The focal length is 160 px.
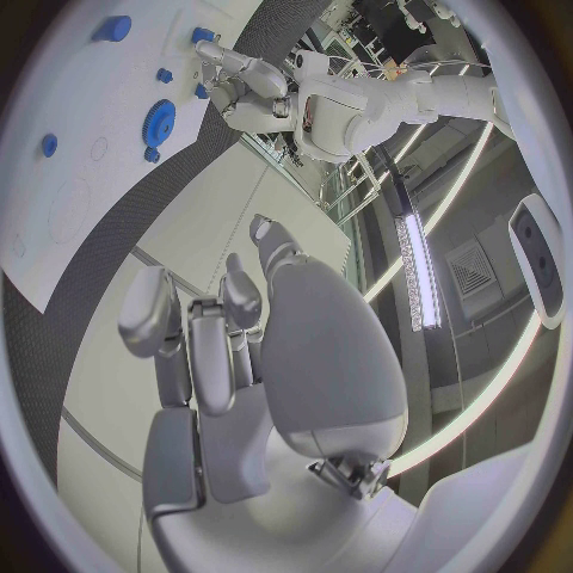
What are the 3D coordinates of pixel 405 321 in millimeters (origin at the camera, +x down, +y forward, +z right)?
(418, 2021, 1888)

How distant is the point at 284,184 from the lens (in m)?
1.232

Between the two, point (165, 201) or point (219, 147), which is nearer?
point (165, 201)

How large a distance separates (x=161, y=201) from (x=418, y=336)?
9.066 feet

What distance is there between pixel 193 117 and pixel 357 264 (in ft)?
9.260

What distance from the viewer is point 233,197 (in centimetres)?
113.8

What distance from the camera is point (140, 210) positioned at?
25.3 cm

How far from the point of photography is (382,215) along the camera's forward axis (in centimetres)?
259.4

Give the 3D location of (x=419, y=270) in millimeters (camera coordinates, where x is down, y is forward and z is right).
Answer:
(-52, 482, 527)

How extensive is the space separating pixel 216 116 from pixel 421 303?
810 millimetres

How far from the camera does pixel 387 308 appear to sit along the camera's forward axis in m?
2.320

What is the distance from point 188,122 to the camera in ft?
0.739

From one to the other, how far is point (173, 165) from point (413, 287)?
0.808 metres

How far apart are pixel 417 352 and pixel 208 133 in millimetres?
2780

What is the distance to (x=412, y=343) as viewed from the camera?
1858 mm

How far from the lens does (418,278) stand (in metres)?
0.484

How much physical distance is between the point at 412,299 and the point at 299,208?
3.367ft

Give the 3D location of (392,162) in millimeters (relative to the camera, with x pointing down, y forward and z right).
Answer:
(-432, 525, 482)

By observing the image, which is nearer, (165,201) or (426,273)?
(165,201)

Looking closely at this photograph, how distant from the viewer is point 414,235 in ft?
1.637
